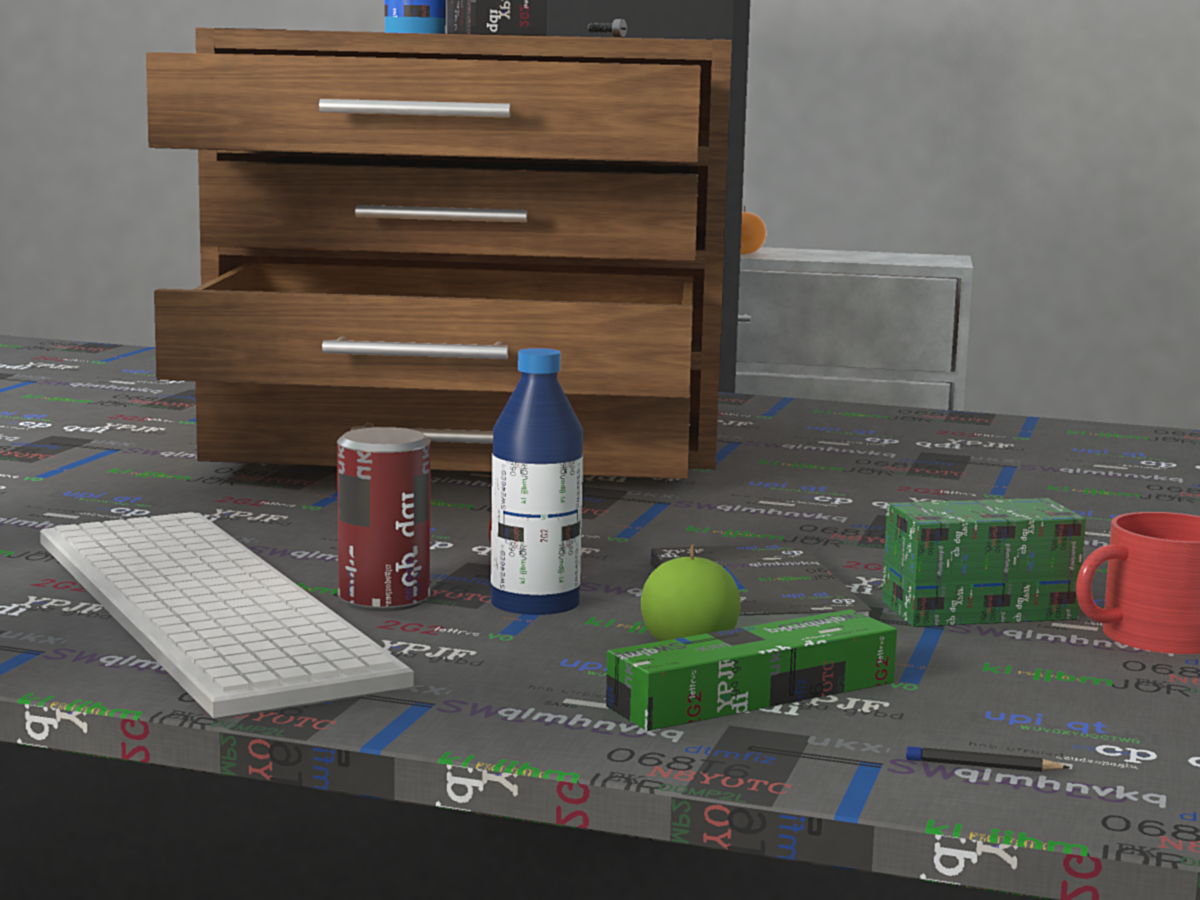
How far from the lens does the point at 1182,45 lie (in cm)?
377.8

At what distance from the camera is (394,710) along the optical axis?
1.155 m

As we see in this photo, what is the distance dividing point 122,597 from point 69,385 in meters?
0.900

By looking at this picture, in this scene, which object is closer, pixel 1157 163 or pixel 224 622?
pixel 224 622

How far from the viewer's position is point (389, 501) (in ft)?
4.362

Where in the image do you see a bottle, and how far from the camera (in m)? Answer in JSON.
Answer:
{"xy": [537, 493], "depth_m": 1.332}

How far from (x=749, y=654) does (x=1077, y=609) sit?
1.077ft

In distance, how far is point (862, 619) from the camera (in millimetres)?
1234

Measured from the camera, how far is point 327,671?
3.842 ft

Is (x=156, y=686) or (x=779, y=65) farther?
(x=779, y=65)

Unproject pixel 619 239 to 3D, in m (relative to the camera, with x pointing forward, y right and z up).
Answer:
(1.680, 0.017, 0.187)

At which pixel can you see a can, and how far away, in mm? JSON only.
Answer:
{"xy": [384, 518], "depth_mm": 1332}

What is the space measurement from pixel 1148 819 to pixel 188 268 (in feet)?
11.399

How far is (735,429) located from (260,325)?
616 millimetres

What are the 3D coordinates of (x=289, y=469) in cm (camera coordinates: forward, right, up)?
(177.7, -29.1, -1.8)

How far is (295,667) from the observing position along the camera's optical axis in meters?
1.177

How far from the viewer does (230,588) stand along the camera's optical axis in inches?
52.70

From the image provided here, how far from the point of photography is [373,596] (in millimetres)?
1344

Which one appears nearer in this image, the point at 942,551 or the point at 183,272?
the point at 942,551
